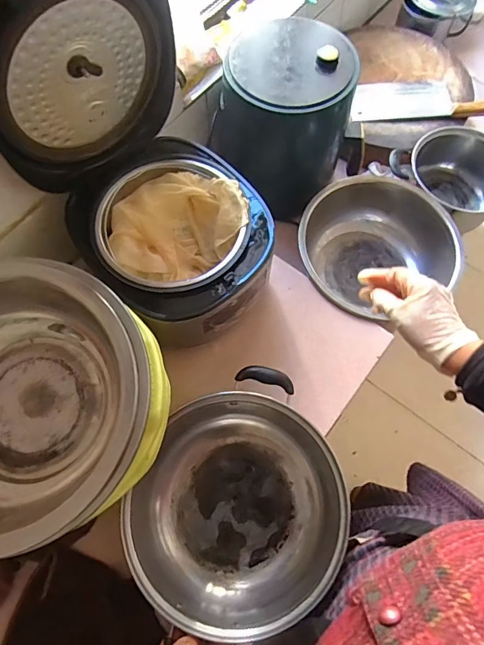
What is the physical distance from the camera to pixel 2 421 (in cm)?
50.8

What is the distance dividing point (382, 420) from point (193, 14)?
1144 millimetres

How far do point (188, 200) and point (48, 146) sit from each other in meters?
0.177

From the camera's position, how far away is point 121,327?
44.6 cm

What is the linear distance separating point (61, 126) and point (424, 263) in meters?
0.656

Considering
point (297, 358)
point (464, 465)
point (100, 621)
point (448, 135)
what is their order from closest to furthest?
point (100, 621)
point (297, 358)
point (448, 135)
point (464, 465)

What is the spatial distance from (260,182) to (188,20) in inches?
11.23

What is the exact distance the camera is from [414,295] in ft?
1.565

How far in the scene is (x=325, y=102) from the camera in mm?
659

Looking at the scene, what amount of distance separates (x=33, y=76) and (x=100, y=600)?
0.607 m

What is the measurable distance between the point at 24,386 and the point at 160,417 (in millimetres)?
185

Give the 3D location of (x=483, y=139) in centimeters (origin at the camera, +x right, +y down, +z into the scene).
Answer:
(47.8, -36.2, 83.1)

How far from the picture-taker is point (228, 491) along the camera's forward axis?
580mm

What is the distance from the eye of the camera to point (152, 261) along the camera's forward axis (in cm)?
55.8

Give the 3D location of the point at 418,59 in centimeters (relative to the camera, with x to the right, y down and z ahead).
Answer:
(39.4, -58.6, 93.5)

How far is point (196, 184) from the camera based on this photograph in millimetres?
573

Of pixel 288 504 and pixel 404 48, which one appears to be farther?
pixel 404 48

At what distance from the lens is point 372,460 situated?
4.171 ft

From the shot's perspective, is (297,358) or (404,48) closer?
(297,358)

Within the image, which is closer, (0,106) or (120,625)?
(0,106)

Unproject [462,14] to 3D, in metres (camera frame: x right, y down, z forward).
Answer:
(0.527, -0.736, 1.003)

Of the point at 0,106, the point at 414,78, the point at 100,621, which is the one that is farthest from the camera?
the point at 414,78

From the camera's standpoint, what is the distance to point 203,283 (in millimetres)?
524
